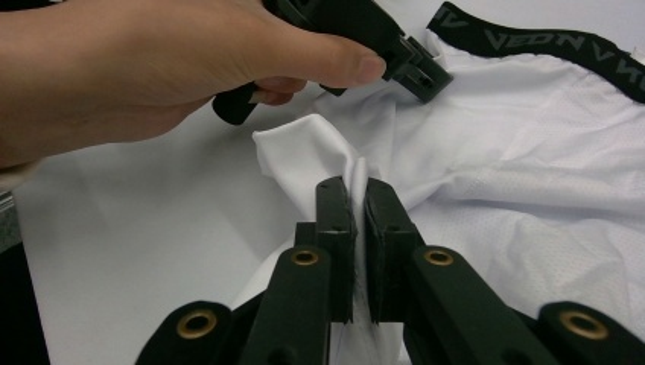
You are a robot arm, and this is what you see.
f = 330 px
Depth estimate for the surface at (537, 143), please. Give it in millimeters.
about 205 mm
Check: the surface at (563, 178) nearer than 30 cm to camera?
yes
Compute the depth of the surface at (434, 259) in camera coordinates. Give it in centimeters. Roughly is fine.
about 7 cm
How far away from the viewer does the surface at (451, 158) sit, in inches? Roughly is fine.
about 8 in
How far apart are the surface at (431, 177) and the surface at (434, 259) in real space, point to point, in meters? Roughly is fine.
about 0.13 m
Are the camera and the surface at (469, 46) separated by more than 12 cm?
yes
